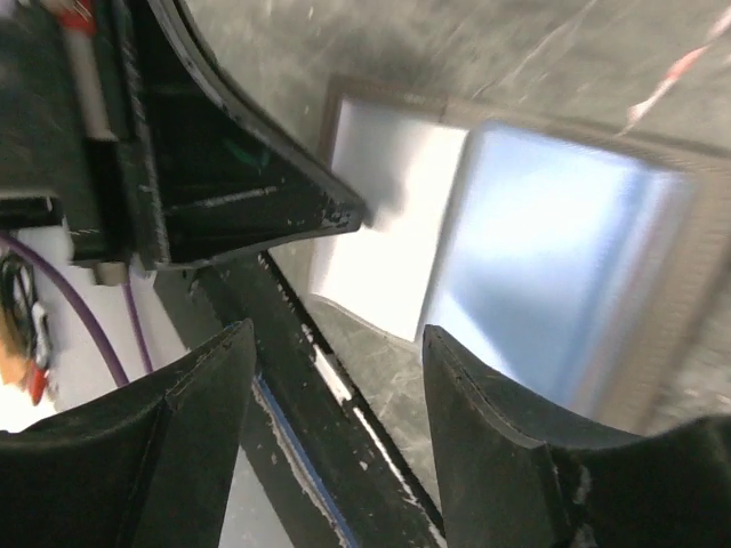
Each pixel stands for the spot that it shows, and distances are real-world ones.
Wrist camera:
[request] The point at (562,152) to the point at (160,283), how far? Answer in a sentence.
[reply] The point at (160,283) lies at a distance from the point at (562,152) of about 13 in.
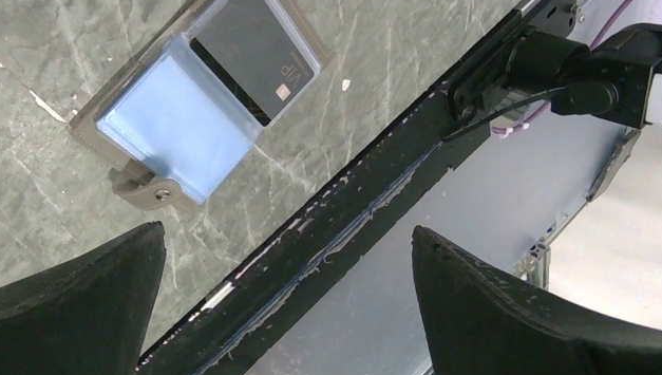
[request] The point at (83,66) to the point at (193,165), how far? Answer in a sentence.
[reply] The point at (193,165) lies at a distance from the point at (83,66) of about 4 in.
